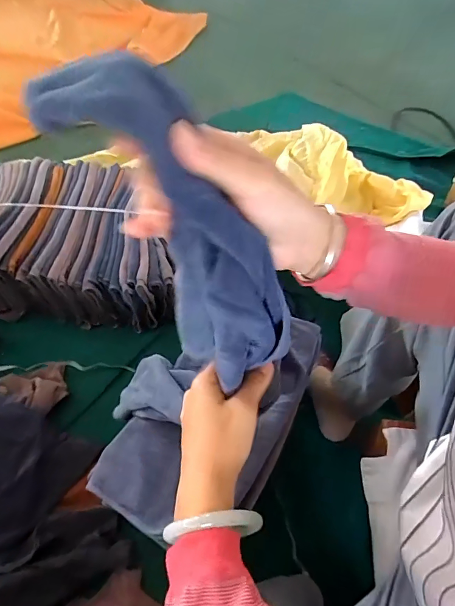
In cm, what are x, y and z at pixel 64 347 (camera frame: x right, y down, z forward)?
(-34.8, 9.4, 79.9)

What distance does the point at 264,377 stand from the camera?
1.024ft

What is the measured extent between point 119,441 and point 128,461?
3.2 cm

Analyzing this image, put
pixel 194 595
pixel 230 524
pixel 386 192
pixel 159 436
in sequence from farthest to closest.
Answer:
pixel 386 192
pixel 159 436
pixel 230 524
pixel 194 595

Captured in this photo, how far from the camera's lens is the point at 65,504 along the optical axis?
1.908 ft

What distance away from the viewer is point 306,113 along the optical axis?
53.11 inches

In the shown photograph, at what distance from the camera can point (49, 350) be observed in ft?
2.590

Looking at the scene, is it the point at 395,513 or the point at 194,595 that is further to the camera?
the point at 395,513

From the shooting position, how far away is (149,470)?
1.414 feet

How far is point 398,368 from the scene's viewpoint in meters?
0.596

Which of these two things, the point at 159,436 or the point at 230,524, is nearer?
the point at 230,524

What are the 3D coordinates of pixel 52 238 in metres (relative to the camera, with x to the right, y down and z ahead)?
(-0.349, -0.128, 0.745)

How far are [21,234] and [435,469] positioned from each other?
772 millimetres

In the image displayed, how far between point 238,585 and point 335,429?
48.8 centimetres

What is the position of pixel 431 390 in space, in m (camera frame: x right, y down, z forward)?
(0.281, 0.121, 0.516)

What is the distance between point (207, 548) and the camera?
8.96 inches

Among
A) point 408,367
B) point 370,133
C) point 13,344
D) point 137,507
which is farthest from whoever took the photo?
point 370,133

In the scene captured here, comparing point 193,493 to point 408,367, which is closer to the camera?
point 193,493

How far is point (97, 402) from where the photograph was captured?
71.9 centimetres

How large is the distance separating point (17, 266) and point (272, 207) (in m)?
0.642

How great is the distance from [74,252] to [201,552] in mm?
662

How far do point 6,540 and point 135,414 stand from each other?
277mm

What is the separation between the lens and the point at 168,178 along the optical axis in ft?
0.660
